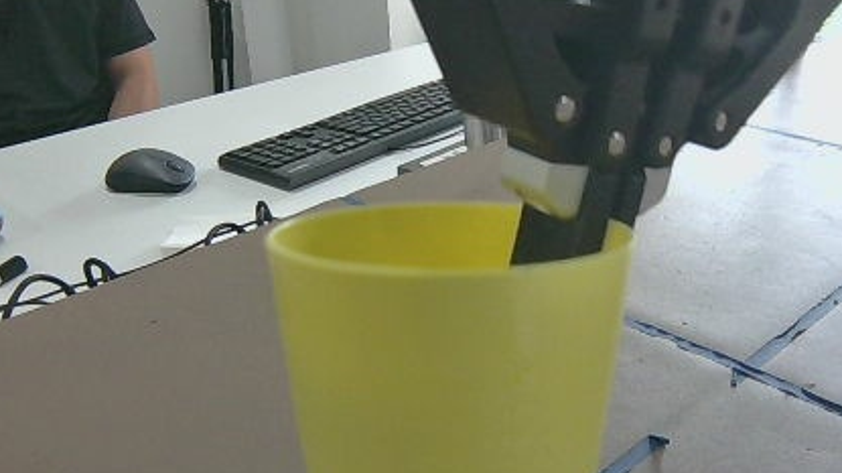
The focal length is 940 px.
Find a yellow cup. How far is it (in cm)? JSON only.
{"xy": [453, 370], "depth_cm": 21.3}
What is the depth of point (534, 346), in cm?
21.5
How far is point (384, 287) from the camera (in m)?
0.207
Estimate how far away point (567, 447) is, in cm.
23.4
